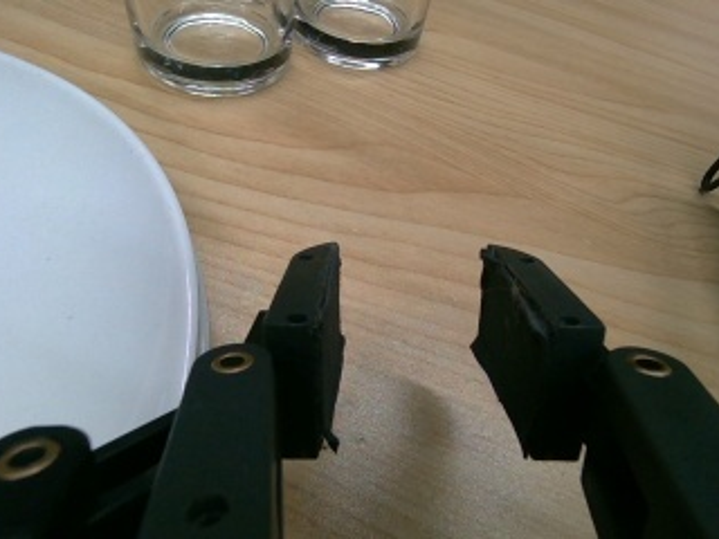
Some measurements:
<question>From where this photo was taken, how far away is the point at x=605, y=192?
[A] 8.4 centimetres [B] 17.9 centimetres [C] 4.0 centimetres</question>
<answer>[B]</answer>
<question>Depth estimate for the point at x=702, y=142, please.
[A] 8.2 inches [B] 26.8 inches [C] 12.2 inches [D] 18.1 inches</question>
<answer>[A]</answer>
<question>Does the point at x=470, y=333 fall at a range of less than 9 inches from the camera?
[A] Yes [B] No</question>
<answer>[A]</answer>
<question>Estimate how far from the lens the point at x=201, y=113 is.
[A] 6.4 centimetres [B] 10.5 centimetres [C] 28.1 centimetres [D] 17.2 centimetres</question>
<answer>[D]</answer>
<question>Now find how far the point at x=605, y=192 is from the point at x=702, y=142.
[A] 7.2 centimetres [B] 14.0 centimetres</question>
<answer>[A]</answer>
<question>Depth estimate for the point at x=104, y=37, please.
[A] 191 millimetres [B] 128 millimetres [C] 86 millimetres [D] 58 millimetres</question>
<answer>[A]</answer>
